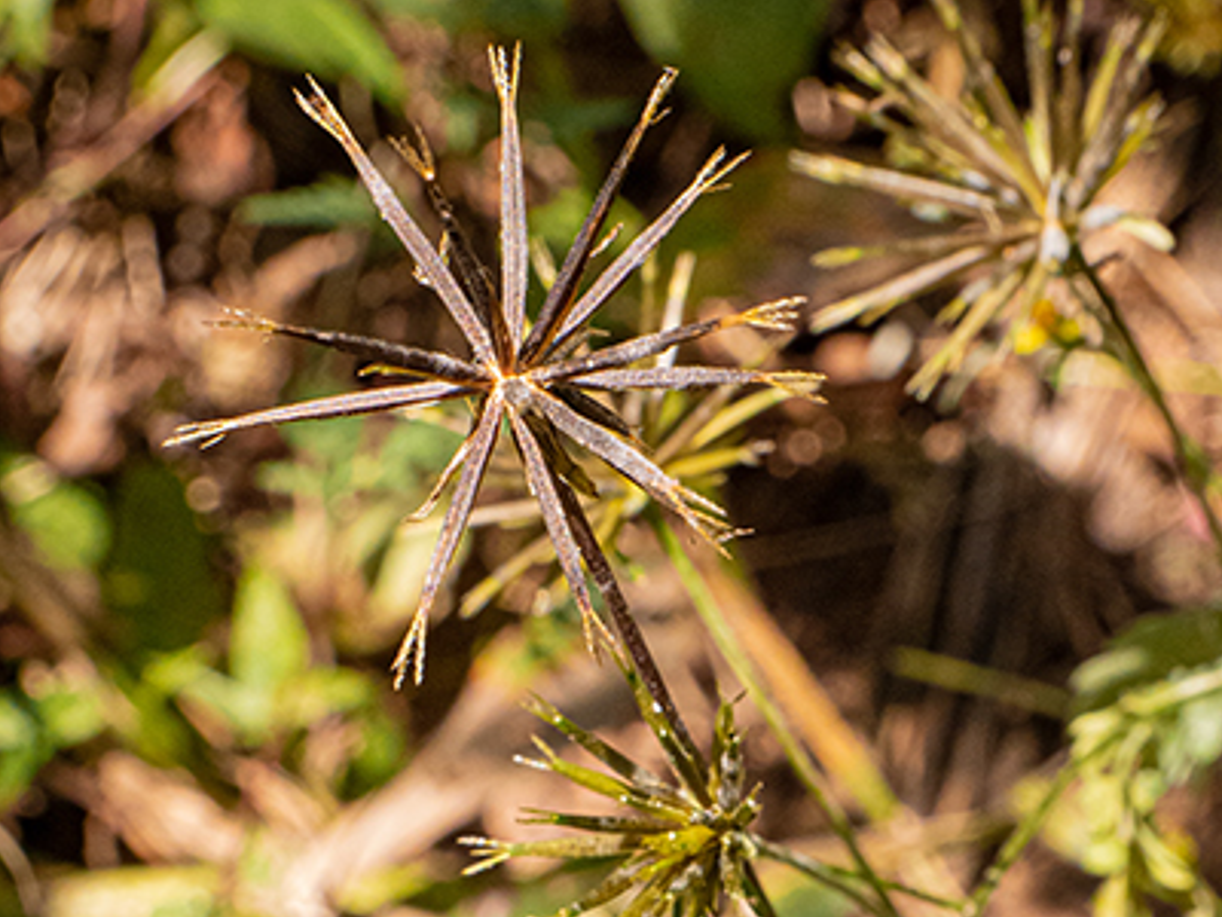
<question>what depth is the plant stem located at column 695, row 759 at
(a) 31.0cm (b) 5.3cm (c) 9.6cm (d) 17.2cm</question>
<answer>(c)</answer>
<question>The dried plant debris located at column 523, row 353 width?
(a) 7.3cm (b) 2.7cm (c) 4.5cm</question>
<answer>(b)</answer>
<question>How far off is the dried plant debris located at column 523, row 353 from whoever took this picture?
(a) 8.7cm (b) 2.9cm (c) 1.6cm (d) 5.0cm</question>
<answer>(a)</answer>
